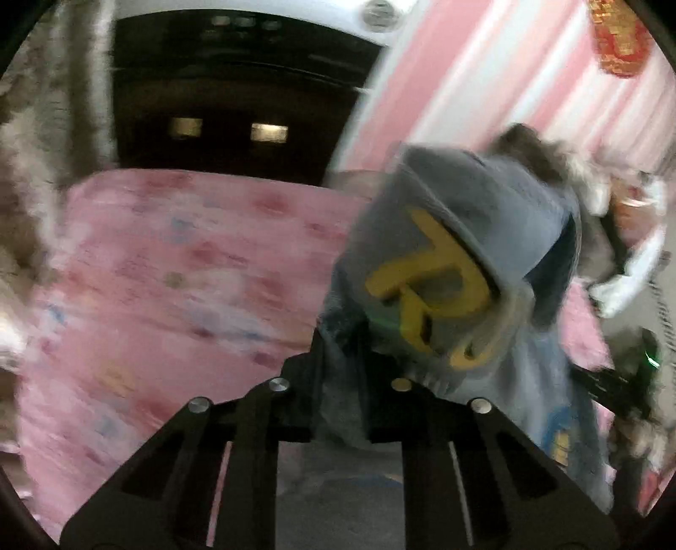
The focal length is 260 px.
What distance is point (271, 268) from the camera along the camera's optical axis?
0.20 meters

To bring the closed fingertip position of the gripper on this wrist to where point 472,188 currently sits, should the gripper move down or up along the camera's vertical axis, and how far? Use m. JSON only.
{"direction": "up", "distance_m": 0.063}

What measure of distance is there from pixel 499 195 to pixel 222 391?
17.3cm

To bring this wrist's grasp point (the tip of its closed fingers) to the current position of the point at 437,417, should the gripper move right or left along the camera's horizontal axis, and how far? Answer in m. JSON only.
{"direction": "right", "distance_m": 0.029}

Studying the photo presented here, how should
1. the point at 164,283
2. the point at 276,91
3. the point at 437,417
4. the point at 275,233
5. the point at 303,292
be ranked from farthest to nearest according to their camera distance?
the point at 276,91 → the point at 275,233 → the point at 303,292 → the point at 164,283 → the point at 437,417

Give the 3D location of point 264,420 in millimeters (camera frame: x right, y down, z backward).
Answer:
(-20, 41, -62)

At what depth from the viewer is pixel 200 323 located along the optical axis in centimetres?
15.7

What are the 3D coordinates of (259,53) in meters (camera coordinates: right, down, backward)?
(-0.093, -0.260, -0.222)

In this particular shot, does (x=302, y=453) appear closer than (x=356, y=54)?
Yes

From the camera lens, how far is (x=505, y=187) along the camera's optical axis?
7.3 centimetres

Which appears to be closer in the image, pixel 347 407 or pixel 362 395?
pixel 362 395

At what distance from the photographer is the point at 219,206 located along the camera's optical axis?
21.8cm

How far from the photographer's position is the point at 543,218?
74 mm

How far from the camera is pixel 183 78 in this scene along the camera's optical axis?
220mm

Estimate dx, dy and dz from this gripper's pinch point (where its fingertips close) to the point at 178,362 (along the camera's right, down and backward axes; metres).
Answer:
(-0.101, 0.023, -0.006)

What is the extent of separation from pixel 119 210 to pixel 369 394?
248mm

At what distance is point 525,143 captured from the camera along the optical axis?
0.62 meters

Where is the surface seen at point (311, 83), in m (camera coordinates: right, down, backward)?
(-0.034, -0.246, -0.278)

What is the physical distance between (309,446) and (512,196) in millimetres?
145

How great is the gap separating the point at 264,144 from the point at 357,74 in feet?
0.62

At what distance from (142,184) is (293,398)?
0.25 meters

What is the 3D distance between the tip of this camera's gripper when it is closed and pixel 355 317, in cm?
2.1

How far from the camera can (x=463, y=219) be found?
0.257 feet

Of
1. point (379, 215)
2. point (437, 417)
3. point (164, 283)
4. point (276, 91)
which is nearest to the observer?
point (437, 417)

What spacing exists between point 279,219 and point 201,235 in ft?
0.24

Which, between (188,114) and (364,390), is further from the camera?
(188,114)

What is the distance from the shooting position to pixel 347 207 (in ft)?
0.93
